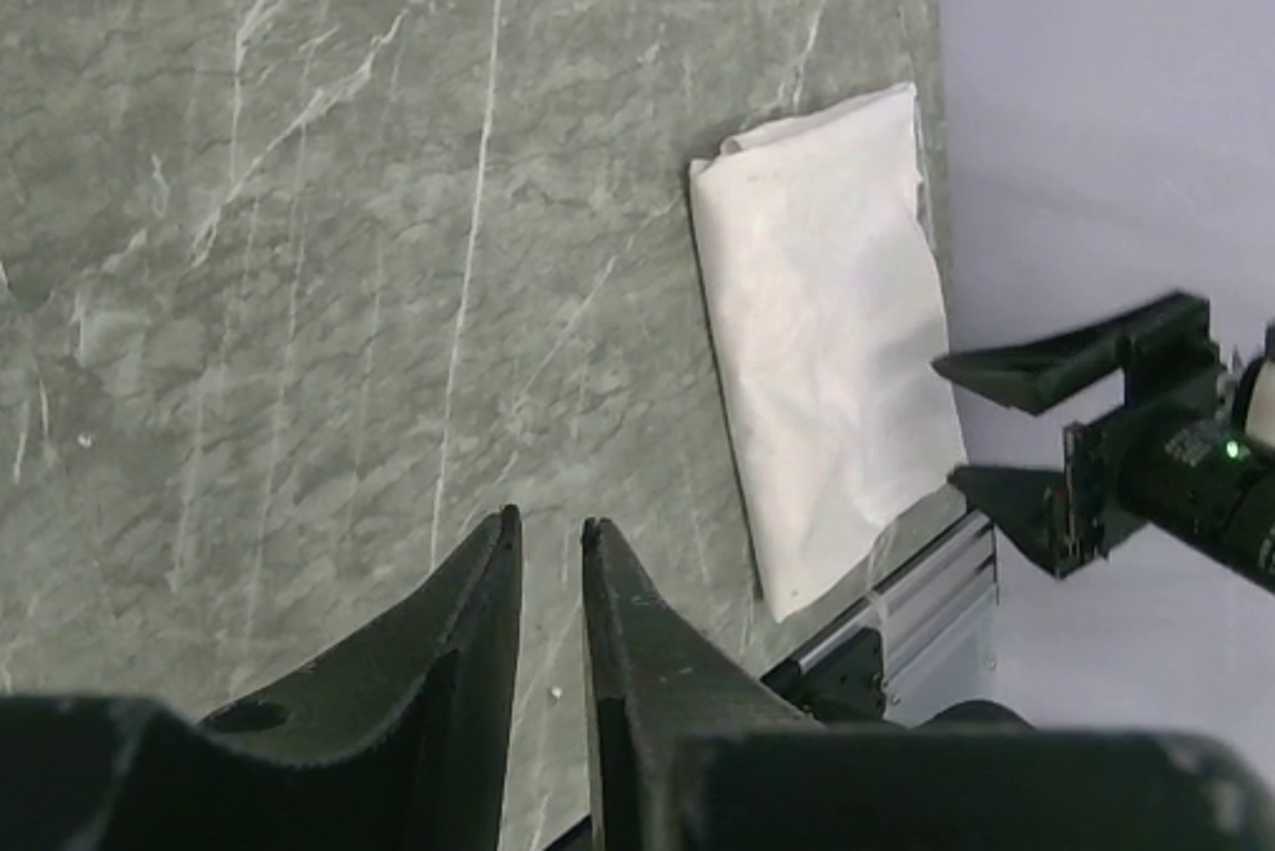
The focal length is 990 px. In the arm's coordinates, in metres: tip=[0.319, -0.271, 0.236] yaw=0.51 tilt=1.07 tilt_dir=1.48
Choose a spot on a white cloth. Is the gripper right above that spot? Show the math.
White cloth: at (824, 294)
Spot straight below the gripper: (68, 438)
Error right in the image ≈ 0.381 m
Error up in the image ≈ 0.061 m
Image right, in the arm's axes = (cos(yaw), sin(yaw)) = (cos(0.51), sin(0.51)) = (0.873, 0.488)
Image up, in the arm's axes = (-sin(yaw), cos(yaw)) = (-0.488, 0.873)
Move = error right × image right + error up × image up = 0.381 × (0.873, 0.488) + 0.061 × (-0.488, 0.873) = (0.303, 0.239) m
New position = tip + move = (0.319, -0.271) + (0.303, 0.239) = (0.622, -0.032) m
Length of the move = √(0.303² + 0.239²) = 0.386 m
Lined up (within 0.02 m)? 0.386 ≥ 0.02, so no
